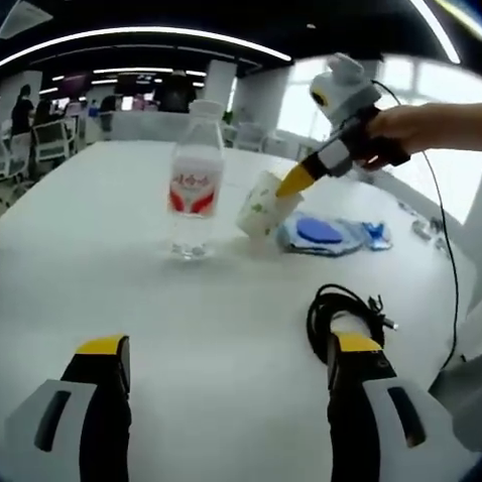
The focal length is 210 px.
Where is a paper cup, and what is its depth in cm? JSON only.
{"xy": [264, 212], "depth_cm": 26.0}
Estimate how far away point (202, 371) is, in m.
0.15
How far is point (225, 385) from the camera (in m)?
0.14
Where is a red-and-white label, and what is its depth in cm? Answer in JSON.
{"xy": [193, 189], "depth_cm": 20.0}
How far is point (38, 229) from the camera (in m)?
0.24
